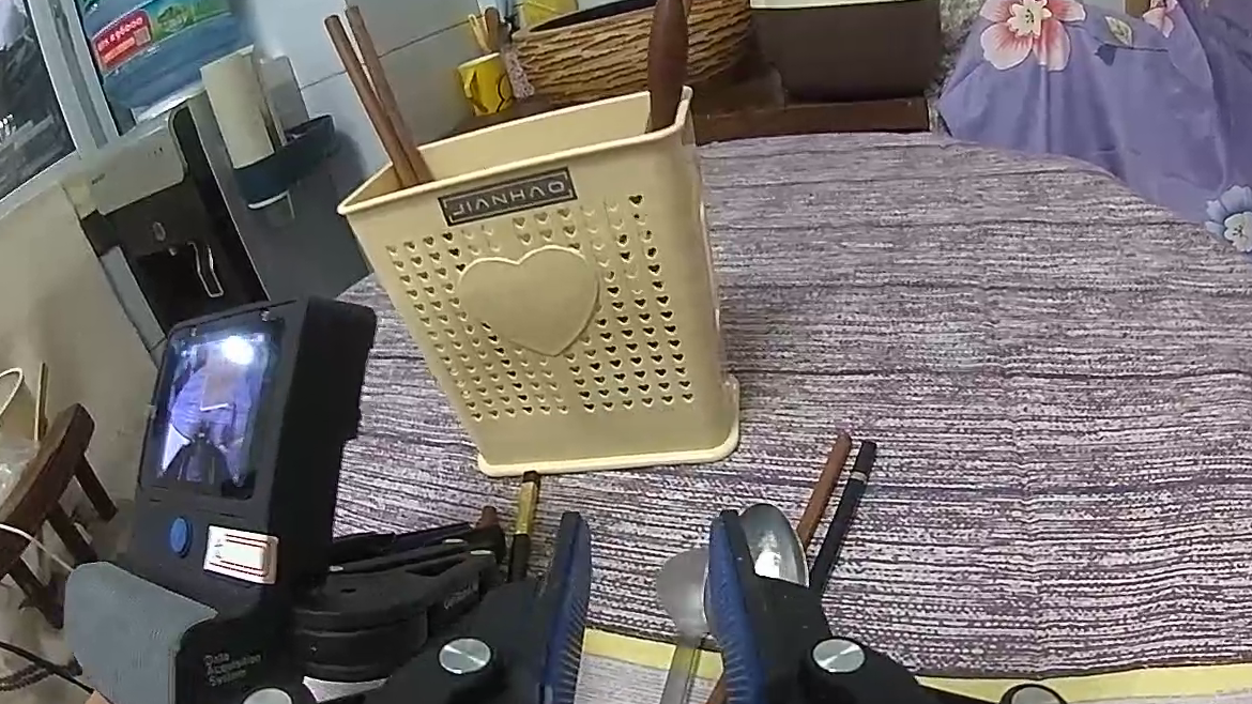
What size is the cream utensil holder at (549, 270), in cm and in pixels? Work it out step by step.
True size: about 16.7 cm
Edge pixels: (509, 123), (566, 470)
Size in pixels = sqrt((566 - 509)^2 + (470 - 123)^2) = 352 px
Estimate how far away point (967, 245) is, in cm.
39.6
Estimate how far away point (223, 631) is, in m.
0.112
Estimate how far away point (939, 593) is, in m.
0.216
